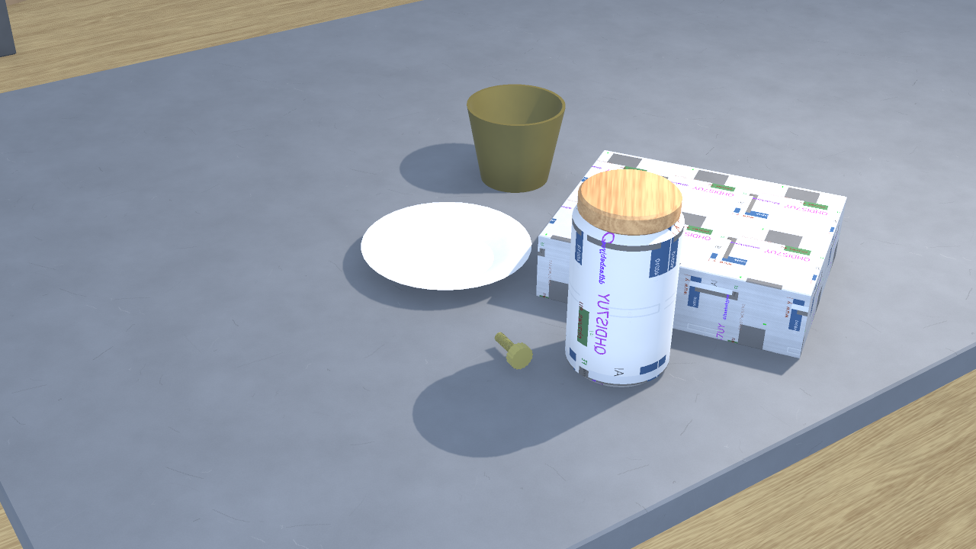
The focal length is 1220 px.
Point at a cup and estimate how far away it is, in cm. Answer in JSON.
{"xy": [515, 146], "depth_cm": 111.0}
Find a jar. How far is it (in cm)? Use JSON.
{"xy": [623, 277], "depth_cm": 84.0}
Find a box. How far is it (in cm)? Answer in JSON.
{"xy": [727, 253], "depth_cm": 94.7}
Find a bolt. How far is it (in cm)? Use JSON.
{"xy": [515, 351], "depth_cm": 90.5}
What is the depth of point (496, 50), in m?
1.440
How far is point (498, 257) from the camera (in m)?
1.038
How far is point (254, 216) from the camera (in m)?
1.104
